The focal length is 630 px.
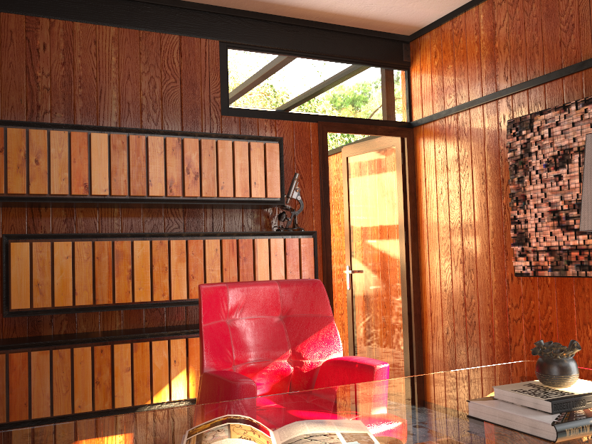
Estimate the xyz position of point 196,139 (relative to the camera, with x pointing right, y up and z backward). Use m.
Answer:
(-0.53, 0.44, -3.39)

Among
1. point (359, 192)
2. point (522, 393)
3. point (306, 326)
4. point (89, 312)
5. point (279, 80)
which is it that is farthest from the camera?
point (359, 192)

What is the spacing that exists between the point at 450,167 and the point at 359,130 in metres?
0.64

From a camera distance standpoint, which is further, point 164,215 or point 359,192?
point 359,192

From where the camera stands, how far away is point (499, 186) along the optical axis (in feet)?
11.9

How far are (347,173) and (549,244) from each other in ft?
6.49

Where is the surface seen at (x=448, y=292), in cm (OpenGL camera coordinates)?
(98, -46, -405)

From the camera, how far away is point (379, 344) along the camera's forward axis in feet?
15.1

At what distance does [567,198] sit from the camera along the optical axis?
3114 millimetres

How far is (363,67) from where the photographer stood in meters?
4.28

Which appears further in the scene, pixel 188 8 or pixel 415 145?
pixel 415 145

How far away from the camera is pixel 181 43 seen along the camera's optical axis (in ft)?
12.2

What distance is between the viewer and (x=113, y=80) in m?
3.54

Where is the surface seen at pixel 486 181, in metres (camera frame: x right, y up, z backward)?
(1.13, 0.24, -3.73)

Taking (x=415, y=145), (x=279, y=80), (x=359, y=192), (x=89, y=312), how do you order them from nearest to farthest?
(x=89, y=312)
(x=279, y=80)
(x=415, y=145)
(x=359, y=192)

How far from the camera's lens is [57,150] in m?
3.09

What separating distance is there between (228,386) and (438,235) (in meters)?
2.43

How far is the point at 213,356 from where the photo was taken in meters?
2.38

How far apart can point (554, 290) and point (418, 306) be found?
118cm

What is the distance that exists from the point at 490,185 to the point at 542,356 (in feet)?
7.44

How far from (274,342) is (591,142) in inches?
58.7

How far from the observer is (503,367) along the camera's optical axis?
7.27 ft

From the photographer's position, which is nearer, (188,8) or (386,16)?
(188,8)
